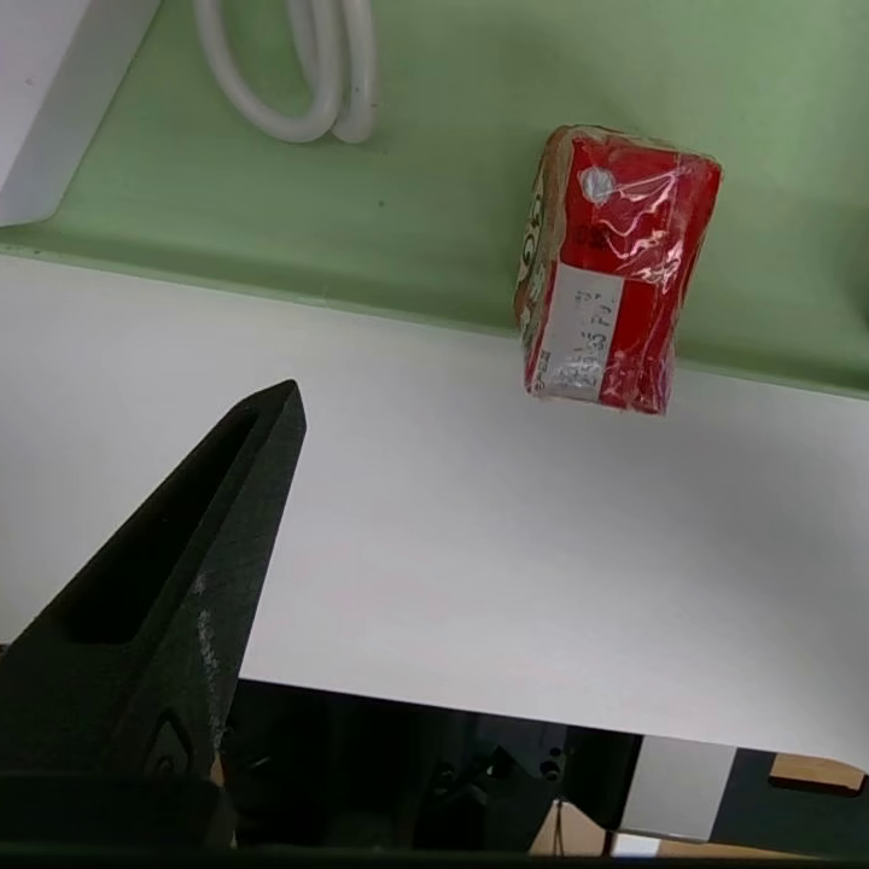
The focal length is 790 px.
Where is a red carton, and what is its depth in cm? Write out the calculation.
Position in the image: (624, 188)
Opposite edges: (575, 399), (638, 138)
Apparent size = √((638 − 575)² + (399 − 138)²) = 268 px
Real size ≈ 4.5 cm
Distance from the camera = focal length × real size ÷ apparent size = 790 × 4.5 ÷ 268 = 13.3 cm
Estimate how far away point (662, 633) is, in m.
0.268
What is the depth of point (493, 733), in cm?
43.1
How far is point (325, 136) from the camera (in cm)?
21.5
